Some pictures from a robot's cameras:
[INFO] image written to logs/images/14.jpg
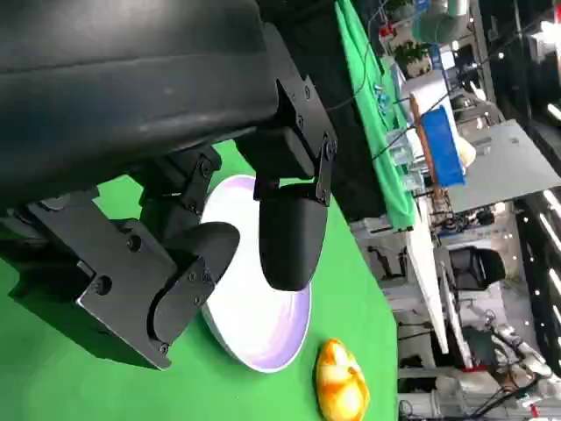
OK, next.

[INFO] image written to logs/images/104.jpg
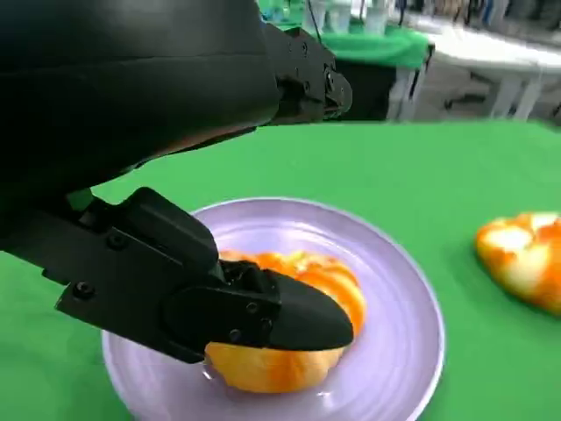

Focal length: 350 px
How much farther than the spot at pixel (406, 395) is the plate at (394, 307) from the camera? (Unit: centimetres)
5
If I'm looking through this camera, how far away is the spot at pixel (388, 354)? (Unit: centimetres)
20
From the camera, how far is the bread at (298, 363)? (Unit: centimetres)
16
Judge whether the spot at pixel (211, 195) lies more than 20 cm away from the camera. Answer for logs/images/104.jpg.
Yes.
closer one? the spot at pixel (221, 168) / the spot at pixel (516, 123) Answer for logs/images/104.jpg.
spot at pixel (221, 168)
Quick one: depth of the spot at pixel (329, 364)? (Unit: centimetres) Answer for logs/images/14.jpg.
43
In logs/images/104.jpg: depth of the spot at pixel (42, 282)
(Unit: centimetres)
23
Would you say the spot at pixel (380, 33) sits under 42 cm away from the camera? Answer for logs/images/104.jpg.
No.
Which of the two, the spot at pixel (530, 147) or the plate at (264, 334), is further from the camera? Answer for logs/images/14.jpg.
spot at pixel (530, 147)
